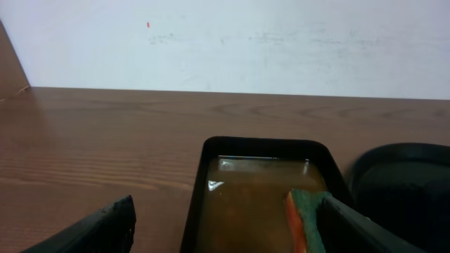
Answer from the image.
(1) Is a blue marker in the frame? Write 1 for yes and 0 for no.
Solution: 0
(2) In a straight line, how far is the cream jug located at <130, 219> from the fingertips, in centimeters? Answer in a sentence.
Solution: I'd need a view that shows the cream jug, and this one doesn't.
